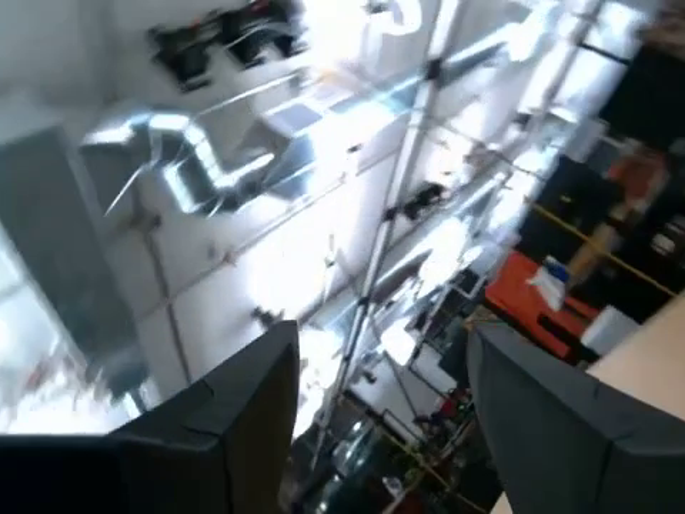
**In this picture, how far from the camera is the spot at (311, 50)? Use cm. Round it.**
about 267cm

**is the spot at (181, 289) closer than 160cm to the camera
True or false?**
false

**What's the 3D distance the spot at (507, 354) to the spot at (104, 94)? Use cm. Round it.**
about 238cm

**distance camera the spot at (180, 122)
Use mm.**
about 2409mm

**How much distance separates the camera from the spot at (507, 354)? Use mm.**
about 87mm

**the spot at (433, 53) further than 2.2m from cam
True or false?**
true

